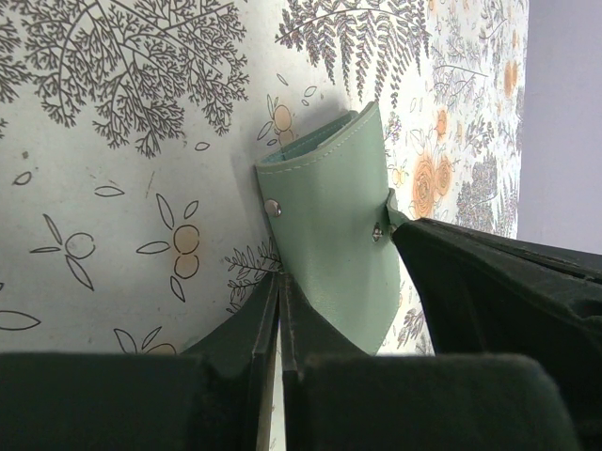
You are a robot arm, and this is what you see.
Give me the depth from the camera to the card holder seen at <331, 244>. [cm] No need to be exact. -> 15
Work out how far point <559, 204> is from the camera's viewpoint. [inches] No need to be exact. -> 23
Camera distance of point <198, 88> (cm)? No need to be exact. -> 12
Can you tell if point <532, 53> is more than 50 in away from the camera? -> no
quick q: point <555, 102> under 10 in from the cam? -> no
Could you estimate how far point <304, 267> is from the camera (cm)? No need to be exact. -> 15
